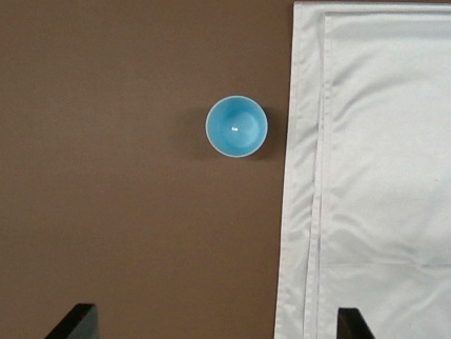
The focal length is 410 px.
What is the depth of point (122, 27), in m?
0.588
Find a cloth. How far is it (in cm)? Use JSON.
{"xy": [431, 191], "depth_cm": 57.4}
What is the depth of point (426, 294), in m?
0.581
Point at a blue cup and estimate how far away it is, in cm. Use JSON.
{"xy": [237, 125], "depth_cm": 57.8}
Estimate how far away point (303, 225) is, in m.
0.586
